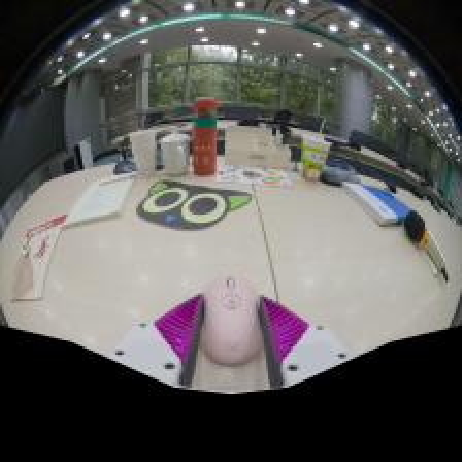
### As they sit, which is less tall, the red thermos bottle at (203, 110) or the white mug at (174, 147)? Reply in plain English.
It's the white mug.

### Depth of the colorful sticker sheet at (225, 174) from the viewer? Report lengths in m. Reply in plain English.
0.49 meters or so.

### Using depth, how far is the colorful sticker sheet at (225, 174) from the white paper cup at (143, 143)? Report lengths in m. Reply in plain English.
Looks like 0.25 meters.

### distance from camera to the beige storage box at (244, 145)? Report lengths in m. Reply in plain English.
0.57 meters or so.

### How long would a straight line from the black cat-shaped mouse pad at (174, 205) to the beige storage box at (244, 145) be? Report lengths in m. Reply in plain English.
roughly 0.35 meters

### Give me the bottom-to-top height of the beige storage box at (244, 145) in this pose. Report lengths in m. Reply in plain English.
I'd say 0.10 meters.

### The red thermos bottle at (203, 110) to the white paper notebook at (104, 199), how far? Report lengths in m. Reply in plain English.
~0.33 meters

